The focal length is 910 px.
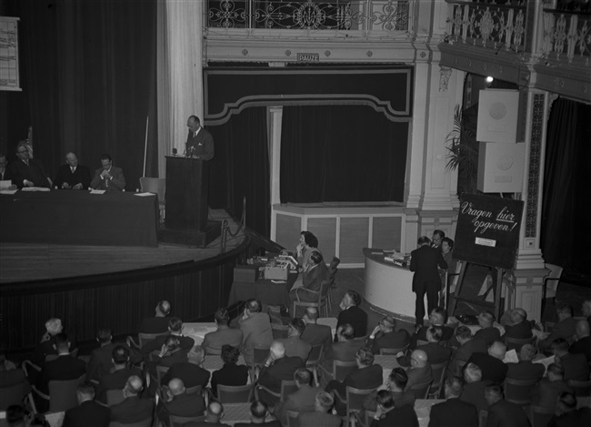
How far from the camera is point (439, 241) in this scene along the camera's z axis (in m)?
12.4

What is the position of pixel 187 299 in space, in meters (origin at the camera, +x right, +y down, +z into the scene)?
(-1.43, 1.13, 12.04)

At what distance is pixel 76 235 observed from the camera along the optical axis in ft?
40.1

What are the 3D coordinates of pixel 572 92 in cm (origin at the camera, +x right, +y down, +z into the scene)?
(328, -143, 1077)

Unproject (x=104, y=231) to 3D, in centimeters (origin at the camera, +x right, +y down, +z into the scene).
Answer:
(-257, 24, 1219)

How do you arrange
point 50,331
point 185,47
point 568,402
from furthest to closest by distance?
1. point 185,47
2. point 50,331
3. point 568,402

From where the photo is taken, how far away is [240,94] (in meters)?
14.6

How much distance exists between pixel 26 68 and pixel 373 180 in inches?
253

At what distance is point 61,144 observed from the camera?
14984 mm

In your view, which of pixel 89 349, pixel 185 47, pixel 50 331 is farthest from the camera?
pixel 185 47

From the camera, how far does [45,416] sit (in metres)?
7.51

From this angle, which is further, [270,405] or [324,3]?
[324,3]

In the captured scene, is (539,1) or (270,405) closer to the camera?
(270,405)

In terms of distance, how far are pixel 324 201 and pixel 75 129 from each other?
468 centimetres

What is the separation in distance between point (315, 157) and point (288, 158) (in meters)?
0.48

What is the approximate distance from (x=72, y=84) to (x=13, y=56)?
3.33 ft

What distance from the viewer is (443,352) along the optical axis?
357 inches

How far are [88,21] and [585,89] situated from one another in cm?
810

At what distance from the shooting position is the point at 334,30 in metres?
14.8

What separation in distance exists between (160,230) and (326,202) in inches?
195

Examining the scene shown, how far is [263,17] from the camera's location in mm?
15109

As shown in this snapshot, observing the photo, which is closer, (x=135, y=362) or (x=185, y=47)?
(x=135, y=362)

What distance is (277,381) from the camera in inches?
330
